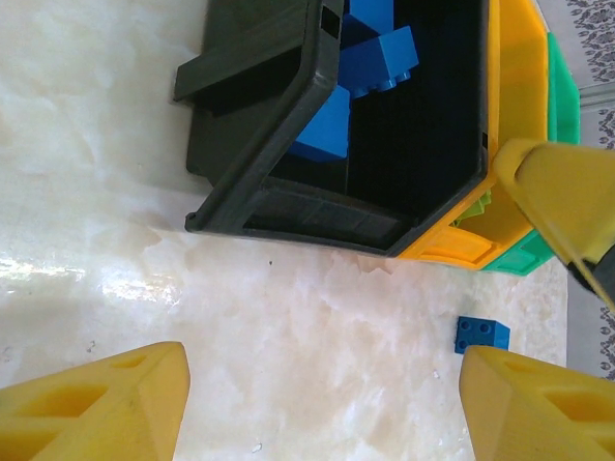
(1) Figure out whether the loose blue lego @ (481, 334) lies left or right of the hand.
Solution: Right, no doubt.
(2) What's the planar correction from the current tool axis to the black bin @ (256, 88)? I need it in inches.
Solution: It's 0.9 in left and 2.0 in up.
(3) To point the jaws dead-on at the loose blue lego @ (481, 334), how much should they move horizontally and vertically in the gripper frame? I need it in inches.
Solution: Shift 5.2 in right and 6.5 in down.
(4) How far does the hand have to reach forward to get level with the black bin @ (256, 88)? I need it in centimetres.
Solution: 6.7 cm in the pointing direction.
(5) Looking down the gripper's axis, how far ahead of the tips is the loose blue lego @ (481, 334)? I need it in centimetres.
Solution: 19.4 cm ahead.
